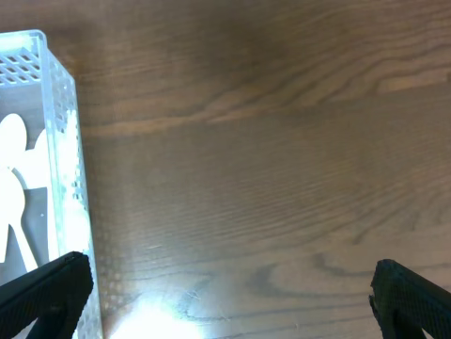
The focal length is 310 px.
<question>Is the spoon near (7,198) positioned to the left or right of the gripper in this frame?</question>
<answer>Left.</answer>
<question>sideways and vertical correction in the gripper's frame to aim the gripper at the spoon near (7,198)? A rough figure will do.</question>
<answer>Move 10 inches left and 4 inches down.</answer>
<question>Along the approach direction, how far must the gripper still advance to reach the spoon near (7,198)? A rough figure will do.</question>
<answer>The spoon near (7,198): 9 inches.</answer>
